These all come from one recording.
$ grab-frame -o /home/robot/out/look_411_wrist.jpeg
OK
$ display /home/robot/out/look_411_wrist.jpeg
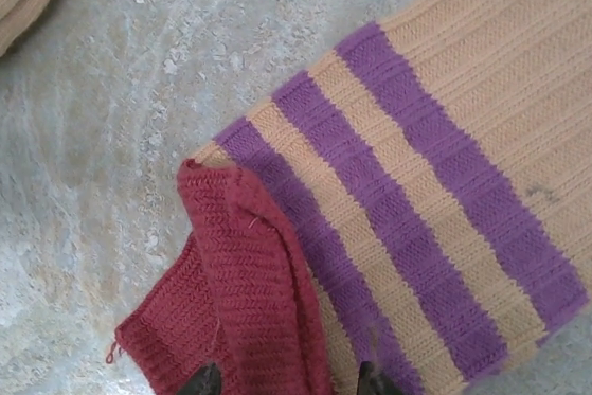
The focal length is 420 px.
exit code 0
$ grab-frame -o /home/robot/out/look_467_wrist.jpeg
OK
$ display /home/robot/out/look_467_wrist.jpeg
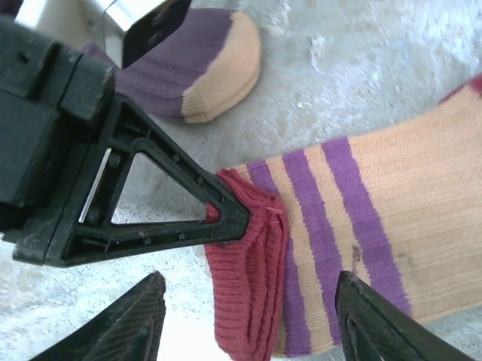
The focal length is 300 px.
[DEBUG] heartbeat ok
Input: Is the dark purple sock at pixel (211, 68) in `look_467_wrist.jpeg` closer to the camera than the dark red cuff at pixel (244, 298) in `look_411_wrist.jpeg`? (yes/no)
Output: No
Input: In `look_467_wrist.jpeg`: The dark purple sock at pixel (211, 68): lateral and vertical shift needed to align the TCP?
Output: Left by 1 inch and up by 2 inches
